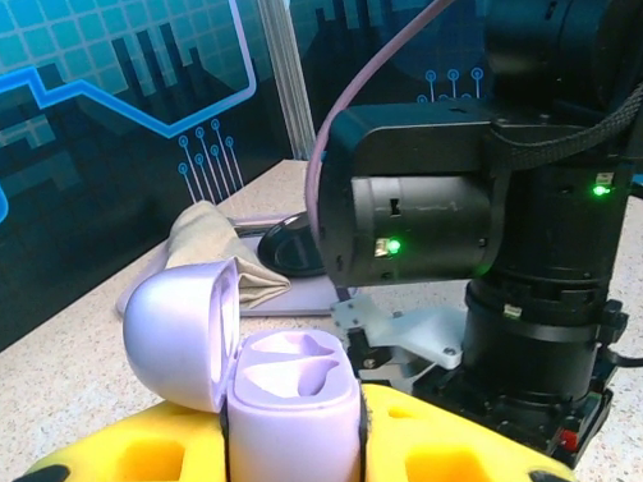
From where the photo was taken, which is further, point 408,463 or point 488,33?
point 488,33

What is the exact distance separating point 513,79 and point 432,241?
0.081 metres

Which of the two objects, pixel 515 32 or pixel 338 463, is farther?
pixel 515 32

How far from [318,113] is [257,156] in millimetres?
148

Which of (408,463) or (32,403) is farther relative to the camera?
(32,403)

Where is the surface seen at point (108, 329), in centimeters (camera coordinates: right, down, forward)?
(-25.7, 10.6, 58.4)

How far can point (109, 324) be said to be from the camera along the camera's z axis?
59.5 cm

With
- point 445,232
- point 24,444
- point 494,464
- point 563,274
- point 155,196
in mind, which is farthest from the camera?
point 155,196

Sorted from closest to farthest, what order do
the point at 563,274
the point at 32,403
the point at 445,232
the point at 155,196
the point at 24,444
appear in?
the point at 445,232 < the point at 563,274 < the point at 24,444 < the point at 32,403 < the point at 155,196

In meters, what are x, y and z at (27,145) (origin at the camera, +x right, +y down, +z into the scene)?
(-0.361, -0.118, 0.583)

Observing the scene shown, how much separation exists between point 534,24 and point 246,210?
2.123ft

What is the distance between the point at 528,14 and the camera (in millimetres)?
187

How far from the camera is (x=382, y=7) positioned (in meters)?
0.776

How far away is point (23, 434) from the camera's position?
46.1 cm

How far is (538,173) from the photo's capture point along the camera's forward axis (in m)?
0.194

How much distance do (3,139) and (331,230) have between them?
536 mm

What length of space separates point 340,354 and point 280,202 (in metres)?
0.724

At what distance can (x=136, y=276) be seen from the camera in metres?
0.682

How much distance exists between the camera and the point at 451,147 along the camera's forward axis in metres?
0.178

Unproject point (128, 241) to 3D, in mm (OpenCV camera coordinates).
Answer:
(-285, 0, 716)

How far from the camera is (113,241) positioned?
0.694m

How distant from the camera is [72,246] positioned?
64.6 cm

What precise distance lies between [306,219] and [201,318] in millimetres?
611
